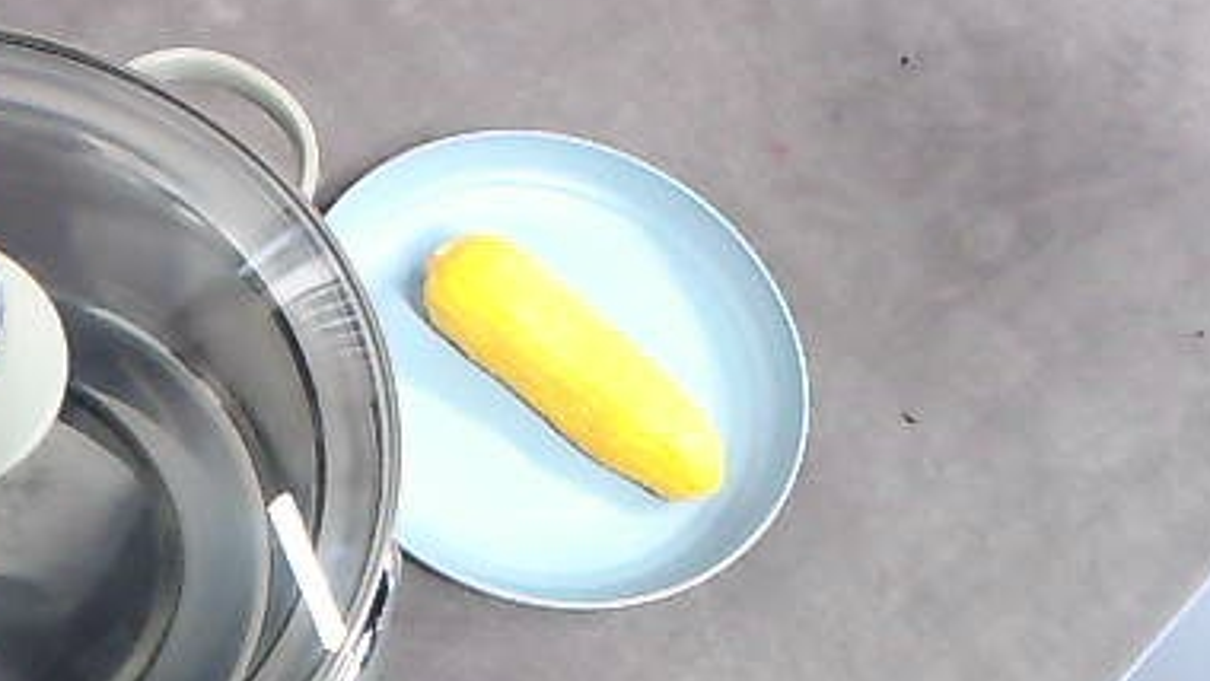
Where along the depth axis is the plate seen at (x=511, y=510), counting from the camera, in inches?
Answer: Approximately 20.7 in.
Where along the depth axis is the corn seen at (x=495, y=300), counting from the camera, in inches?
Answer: Approximately 20.6 in.
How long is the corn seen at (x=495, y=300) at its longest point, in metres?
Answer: 0.134 m.
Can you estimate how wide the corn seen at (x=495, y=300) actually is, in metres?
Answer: It's about 0.041 m across.
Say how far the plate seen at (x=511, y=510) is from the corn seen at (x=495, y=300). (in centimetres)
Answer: Around 7.7 cm.
